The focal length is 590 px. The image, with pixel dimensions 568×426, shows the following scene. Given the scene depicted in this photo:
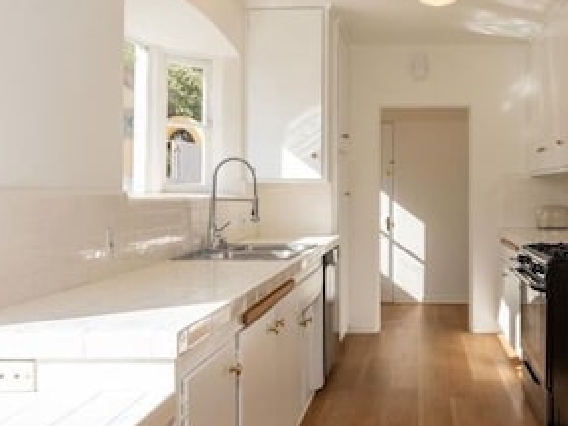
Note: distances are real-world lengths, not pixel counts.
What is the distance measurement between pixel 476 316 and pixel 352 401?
1917mm

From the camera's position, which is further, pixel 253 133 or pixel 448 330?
pixel 448 330

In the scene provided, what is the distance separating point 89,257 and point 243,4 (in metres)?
2.46

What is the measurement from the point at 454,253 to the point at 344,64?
2743 mm

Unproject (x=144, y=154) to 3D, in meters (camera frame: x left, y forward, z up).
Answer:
(0.74, 3.55, 0.33)

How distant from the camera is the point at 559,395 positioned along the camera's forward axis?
270 cm

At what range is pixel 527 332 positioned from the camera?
321cm

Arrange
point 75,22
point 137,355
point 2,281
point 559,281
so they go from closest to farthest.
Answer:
point 137,355 < point 2,281 < point 75,22 < point 559,281

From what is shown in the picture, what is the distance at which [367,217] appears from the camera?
5.11 m

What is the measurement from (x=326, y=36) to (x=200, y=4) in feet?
3.42

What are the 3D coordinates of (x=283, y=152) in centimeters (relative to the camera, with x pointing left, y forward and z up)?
(-2, 411, 41)

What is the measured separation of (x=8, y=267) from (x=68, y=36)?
2.67 feet

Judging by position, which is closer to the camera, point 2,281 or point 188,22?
point 2,281

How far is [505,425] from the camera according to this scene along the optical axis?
2975 millimetres

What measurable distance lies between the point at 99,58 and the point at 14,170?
25.4 inches

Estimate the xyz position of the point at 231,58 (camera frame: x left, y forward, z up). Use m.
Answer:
(0.32, 4.07, 1.03)

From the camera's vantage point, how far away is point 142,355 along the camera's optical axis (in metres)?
1.36

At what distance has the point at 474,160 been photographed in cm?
488

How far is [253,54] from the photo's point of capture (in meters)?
4.18

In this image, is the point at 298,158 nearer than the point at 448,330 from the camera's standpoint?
Yes

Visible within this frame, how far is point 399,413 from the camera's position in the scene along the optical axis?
325 centimetres

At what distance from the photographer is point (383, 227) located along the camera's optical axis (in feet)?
21.8

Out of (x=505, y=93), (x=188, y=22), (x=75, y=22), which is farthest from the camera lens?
(x=505, y=93)
